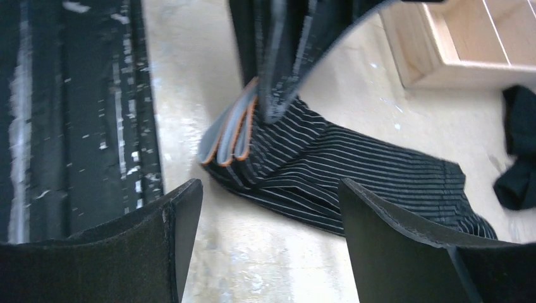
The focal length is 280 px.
Suppose the cloth seen at (514,186) gets flicked horizontally so it leaves the picture as soon as possible. Does it go right or left? right
To grab the cloth seen at (514,186), should the gripper move toward the left or right side of the image? right
